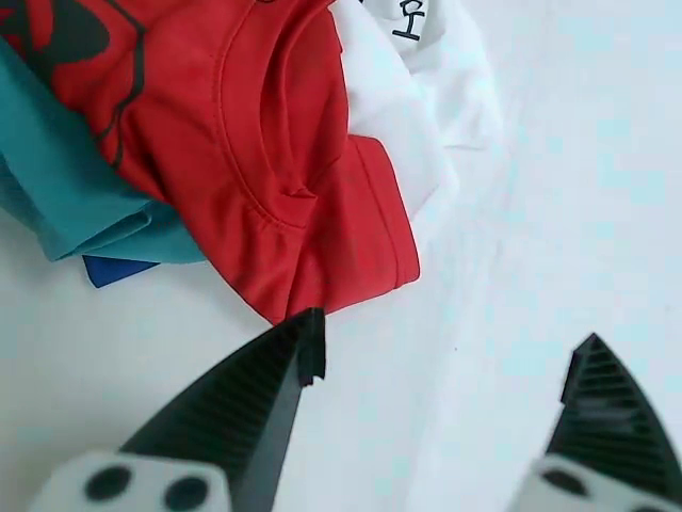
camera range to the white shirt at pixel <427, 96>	11.6 in.
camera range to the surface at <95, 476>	2.9 in.
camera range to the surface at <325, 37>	8.8 in.
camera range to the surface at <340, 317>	11.2 in.
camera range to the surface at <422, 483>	11.2 in.
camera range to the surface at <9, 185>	9.4 in.
